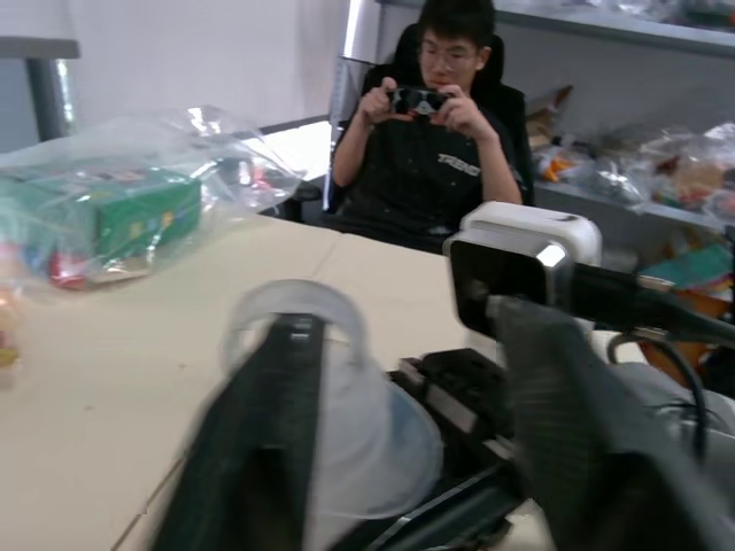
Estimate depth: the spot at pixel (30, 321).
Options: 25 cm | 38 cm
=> 38 cm
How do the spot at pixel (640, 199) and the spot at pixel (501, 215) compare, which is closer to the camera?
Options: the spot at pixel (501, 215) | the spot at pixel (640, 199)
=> the spot at pixel (501, 215)
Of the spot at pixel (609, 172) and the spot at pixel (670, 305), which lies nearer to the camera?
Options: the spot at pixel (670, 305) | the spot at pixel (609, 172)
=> the spot at pixel (670, 305)
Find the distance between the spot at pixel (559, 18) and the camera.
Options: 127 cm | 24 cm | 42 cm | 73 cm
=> 127 cm
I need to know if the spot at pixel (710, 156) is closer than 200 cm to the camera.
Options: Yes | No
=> Yes
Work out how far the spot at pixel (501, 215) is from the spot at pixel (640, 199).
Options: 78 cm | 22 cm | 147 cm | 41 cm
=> 147 cm
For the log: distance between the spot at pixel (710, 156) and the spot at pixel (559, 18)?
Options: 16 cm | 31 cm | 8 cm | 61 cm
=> 61 cm
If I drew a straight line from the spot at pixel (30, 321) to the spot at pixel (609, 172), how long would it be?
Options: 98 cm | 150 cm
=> 150 cm
